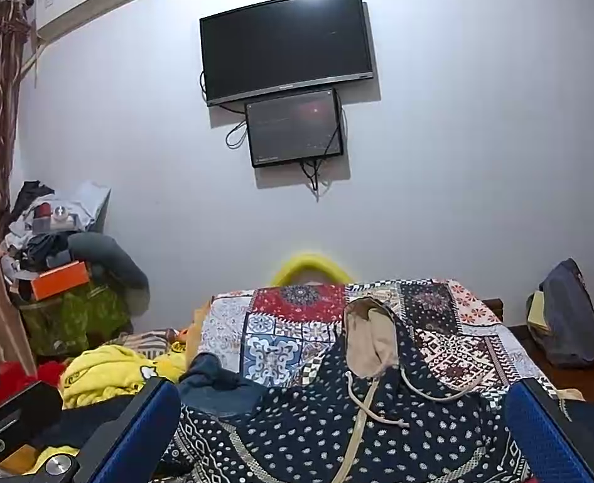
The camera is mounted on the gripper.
Let me check the distance from the spot at (405, 30) to the spot at (18, 285).
(A) 3.8 m (B) 2.1 m
=> (B) 2.1 m
Estimate the camera's range to the spot at (18, 285).
(A) 0.6 m (B) 0.9 m (C) 2.4 m (D) 1.5 m
=> (D) 1.5 m
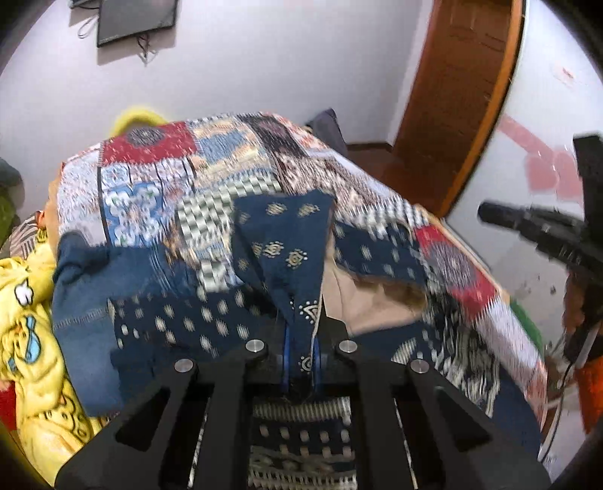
Let me check the distance from the spot at (248, 159) to the spot at (455, 148).
(A) 3.3 m (B) 6.2 m (C) 1.8 m (D) 11.7 m
=> (C) 1.8 m
Estimate the camera's range to the spot at (248, 159).
(A) 0.3 m (B) 0.4 m
=> (B) 0.4 m
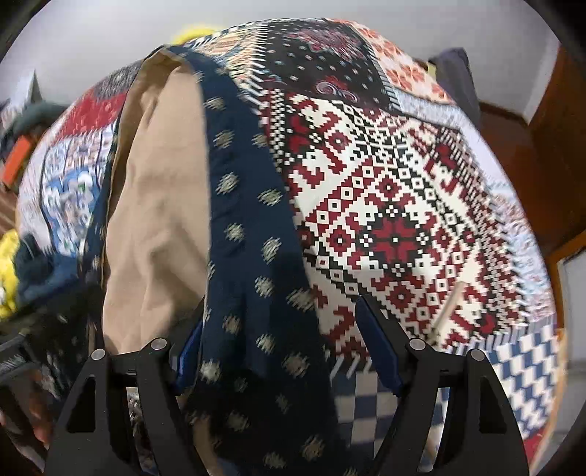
Let me check the distance from the spot at (337, 390) to the spot at (431, 100).
(A) 0.2 m (B) 0.3 m
=> (B) 0.3 m
Estimate the camera's range to the spot at (431, 100).
(A) 0.2 m (B) 0.1 m
=> (A) 0.2 m
